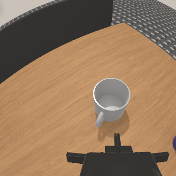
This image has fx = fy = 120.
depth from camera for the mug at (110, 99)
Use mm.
382 millimetres.
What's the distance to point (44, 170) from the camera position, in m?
0.288 metres.
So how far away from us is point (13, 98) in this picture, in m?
0.430 metres.
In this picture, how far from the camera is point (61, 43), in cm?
68.9 centimetres.
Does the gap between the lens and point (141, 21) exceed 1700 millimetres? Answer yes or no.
Yes.
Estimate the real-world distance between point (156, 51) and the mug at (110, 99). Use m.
0.343 metres.
